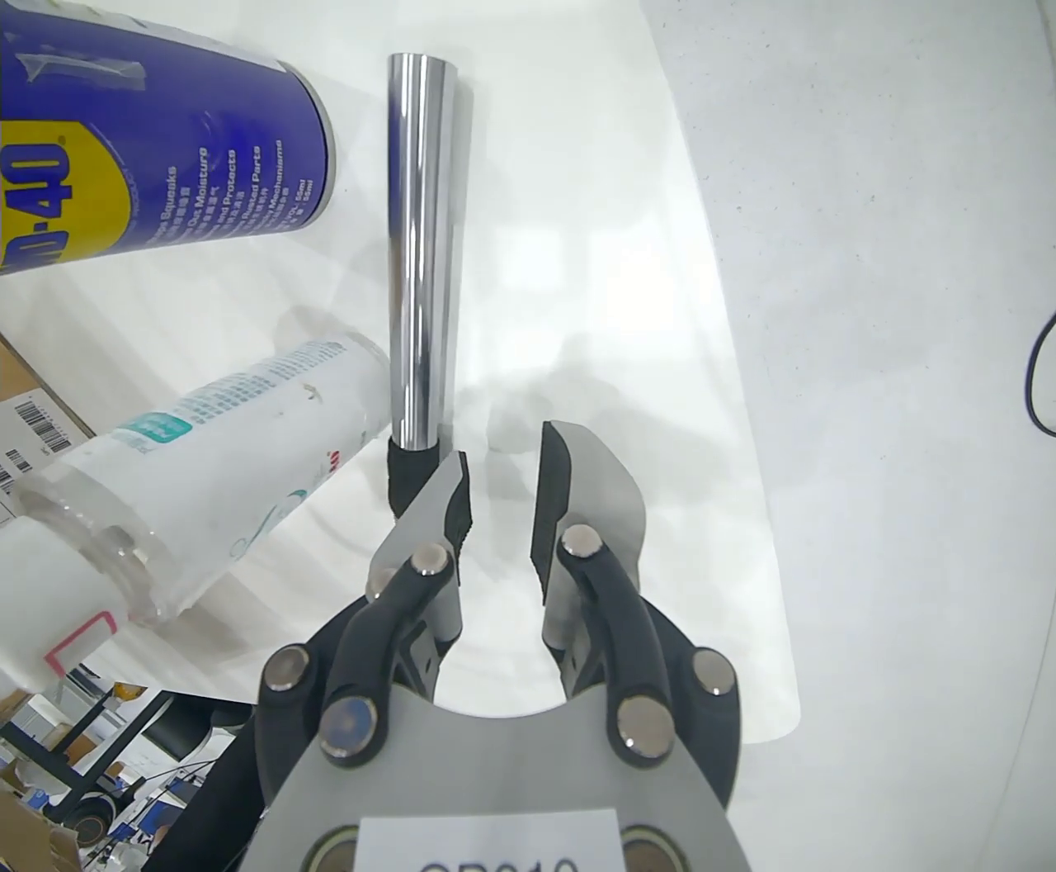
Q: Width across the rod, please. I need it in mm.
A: 17 millimetres
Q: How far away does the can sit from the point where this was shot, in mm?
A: 69 millimetres
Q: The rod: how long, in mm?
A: 108 millimetres
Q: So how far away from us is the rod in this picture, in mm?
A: 107 millimetres
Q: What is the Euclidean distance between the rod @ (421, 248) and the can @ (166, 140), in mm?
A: 56 millimetres
